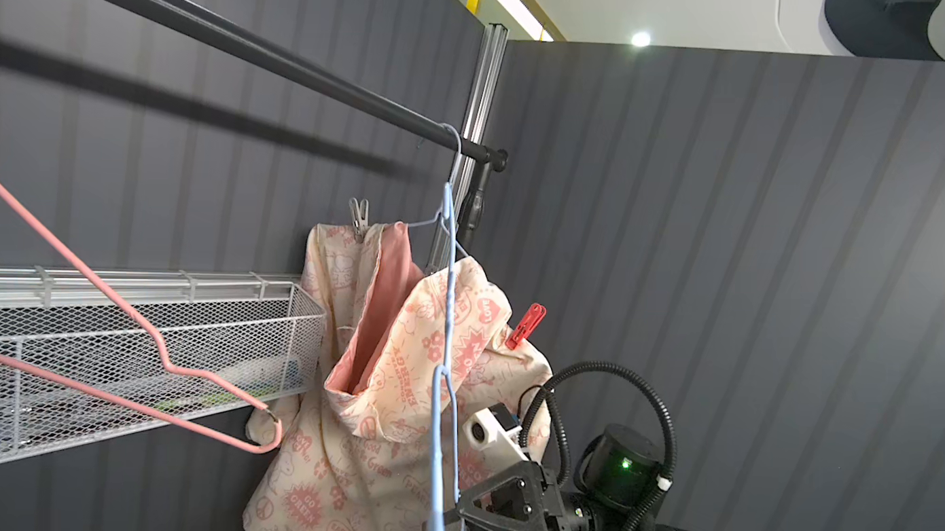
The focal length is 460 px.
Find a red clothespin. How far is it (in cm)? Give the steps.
Position in the image: (532, 316)
Endpoints: (509, 348), (542, 305)
Span in pixels = √((542 - 509)² + (348 - 305)²) = 54 px
Physical span ≈ 5.7 cm
Distance from the camera = focal length · physical span / span in pixels = 460 · 5.7 / 54 = 48.6 cm
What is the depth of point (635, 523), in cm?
41.8
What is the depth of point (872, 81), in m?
0.60
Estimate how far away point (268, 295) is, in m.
0.65
